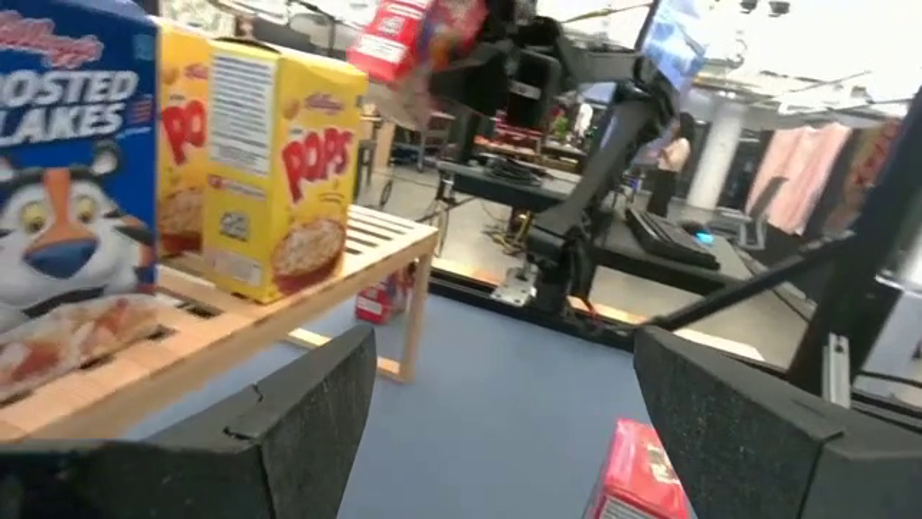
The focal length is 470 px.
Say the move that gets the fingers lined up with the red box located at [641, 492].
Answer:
right: 7.8cm / down: 13.2cm
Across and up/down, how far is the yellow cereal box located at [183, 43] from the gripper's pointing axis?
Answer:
left: 15.6cm / up: 8.1cm
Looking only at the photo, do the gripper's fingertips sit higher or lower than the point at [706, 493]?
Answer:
higher
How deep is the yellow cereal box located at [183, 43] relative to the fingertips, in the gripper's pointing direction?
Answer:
16.5cm
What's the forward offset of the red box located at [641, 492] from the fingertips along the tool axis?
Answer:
8.3cm
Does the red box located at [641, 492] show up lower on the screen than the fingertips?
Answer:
yes
